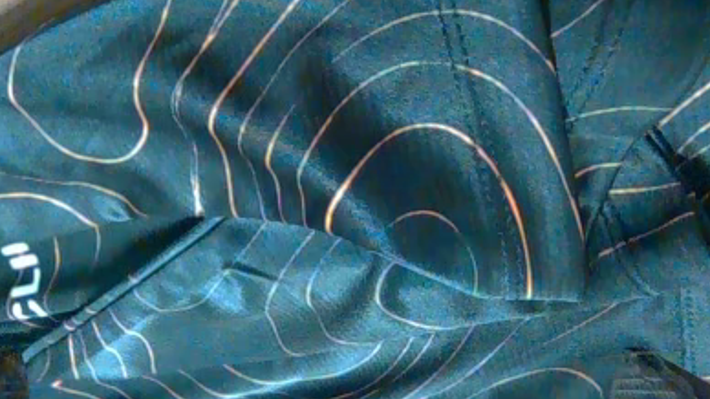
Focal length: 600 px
Estimate depth: pixel (x=677, y=313). Measure in inches. Answer in JSON.
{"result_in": 7}
Would you say pixel (x=251, y=229) lies more than 20 inches from where the camera is? Answer in JSON.
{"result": false}
Could you tell me how far apart pixel (x=251, y=229) and pixel (x=663, y=233) really are, in inches? Answer in JSON.
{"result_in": 4}
